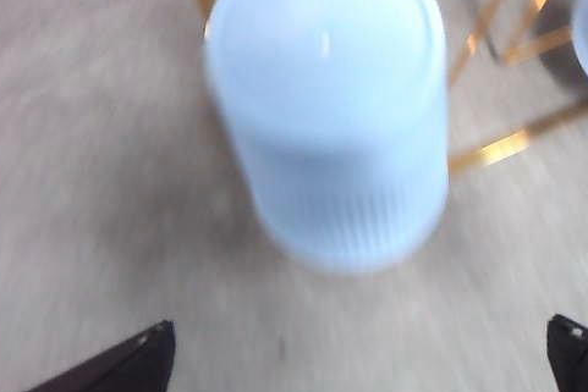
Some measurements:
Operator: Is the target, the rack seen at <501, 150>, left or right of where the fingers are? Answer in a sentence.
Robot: Compared with the jaws, the rack seen at <501, 150> is off to the right.
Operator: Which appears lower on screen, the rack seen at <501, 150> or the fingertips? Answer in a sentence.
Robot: In the photo, the fingertips appear lower than the rack seen at <501, 150>.
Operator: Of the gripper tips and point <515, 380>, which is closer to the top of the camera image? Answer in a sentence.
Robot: The gripper tips are nearer the top of the camera image than point <515, 380>.
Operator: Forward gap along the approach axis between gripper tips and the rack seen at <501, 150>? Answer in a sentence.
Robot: In the pointing direction, the distance still to close between the jaws and the rack seen at <501, 150> is 6.7 in.
